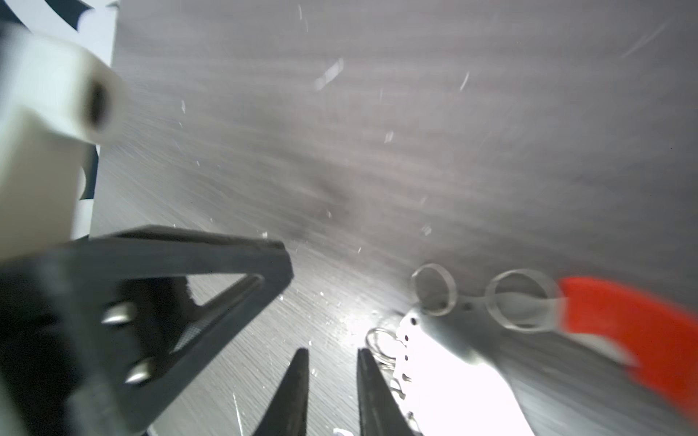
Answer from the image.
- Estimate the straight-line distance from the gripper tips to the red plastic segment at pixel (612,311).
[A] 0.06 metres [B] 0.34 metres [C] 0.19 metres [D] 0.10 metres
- D
